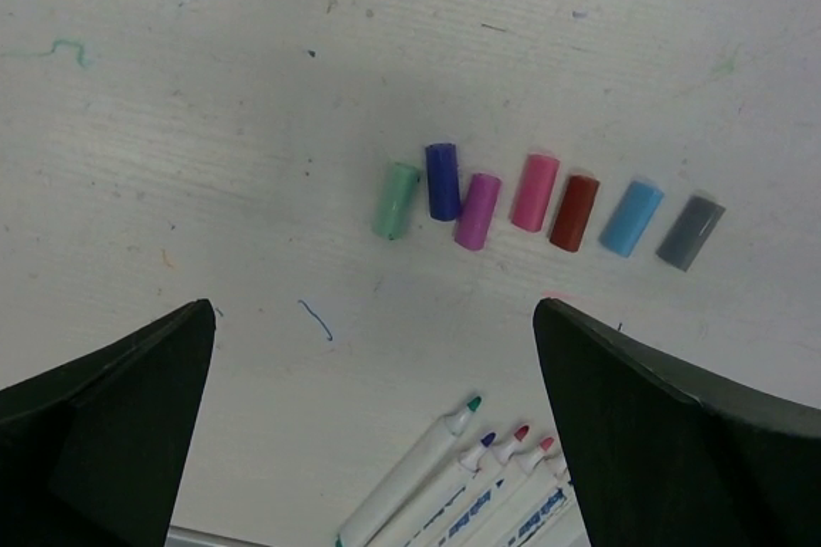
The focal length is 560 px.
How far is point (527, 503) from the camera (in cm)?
26.6
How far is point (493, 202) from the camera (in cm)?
22.7
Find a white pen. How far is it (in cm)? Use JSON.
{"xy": [392, 490], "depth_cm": 27.6}
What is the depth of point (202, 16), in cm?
21.7
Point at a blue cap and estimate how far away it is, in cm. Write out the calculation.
Position in the image: (632, 213)
Endpoints: (612, 250), (650, 184)
Span in pixels = √((650 - 612)² + (250 - 184)²) = 76 px
Real span ≈ 3.0 cm
Distance = focal length · real span / span in pixels = 560 · 3.0 / 76 = 22.1 cm
